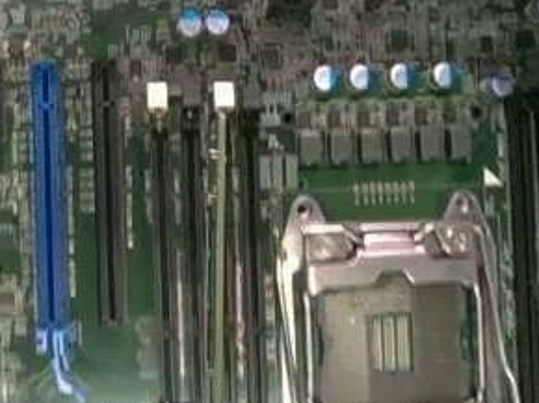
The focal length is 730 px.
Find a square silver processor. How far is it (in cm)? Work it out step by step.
Pixel: (402, 379)
Endpoints: (288, 345), (504, 339)
Size in pixels = sqrt((504 - 288)^2 + (345 - 339)^2) = 216 px
Real size ≈ 7.4 cm
Distance = focal length * real size / size in pixels = 730 * 7.4 / 216 = 25.0 cm
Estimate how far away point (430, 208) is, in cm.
25.5
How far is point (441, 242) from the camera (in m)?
0.251
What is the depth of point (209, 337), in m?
0.253
